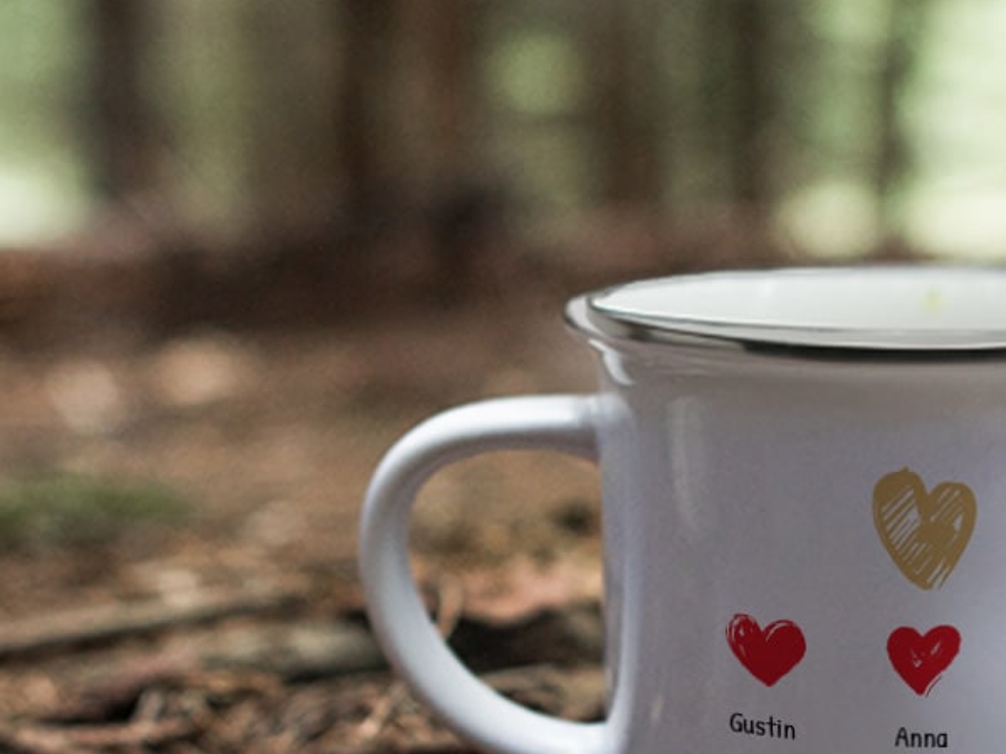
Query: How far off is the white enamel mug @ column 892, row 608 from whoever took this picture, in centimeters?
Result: The camera is 30.3 cm from the white enamel mug @ column 892, row 608.
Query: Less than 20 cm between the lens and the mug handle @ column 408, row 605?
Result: no
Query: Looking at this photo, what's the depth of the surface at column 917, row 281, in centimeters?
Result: The depth is 36.5 cm.
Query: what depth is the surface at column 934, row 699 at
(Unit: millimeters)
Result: Around 306 mm.
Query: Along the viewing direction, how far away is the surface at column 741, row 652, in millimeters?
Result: It's roughly 311 mm from the lens.
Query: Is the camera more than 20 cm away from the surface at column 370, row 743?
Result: yes
